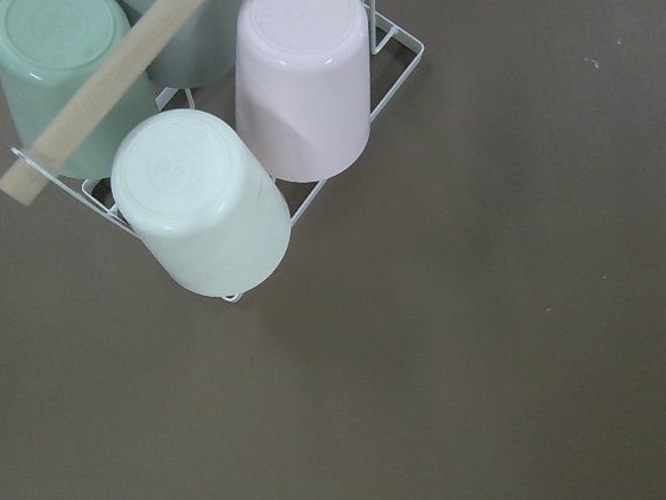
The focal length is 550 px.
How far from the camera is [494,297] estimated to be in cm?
37.6

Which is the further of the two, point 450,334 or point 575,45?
point 575,45

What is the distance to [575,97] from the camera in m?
0.403

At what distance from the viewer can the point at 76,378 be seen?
0.357 m

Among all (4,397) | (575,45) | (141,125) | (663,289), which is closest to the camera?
(141,125)

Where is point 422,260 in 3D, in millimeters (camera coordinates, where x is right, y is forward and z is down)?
(61, 379, 7)

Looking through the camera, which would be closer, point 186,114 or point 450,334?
point 186,114

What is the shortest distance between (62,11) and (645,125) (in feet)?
1.248

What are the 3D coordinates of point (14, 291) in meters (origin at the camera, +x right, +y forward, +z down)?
(-0.213, 0.365, 0.028)

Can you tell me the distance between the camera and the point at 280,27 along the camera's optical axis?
0.230 meters

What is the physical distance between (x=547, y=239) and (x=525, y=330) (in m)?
0.065

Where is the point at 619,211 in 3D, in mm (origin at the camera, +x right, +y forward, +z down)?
(200, 390, -27)

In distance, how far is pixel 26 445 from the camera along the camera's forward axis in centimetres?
34.9

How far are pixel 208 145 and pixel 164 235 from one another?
0.132ft

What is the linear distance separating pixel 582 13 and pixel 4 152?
0.432 m

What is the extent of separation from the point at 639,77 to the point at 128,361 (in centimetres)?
41.3

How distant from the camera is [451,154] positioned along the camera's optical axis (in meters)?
0.393

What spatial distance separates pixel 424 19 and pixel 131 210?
0.947 ft

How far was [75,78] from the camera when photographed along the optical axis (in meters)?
0.224

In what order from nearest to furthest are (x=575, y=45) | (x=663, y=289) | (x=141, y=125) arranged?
(x=141, y=125), (x=663, y=289), (x=575, y=45)

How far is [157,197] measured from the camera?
8.48 inches

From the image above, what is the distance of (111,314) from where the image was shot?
1.197 ft
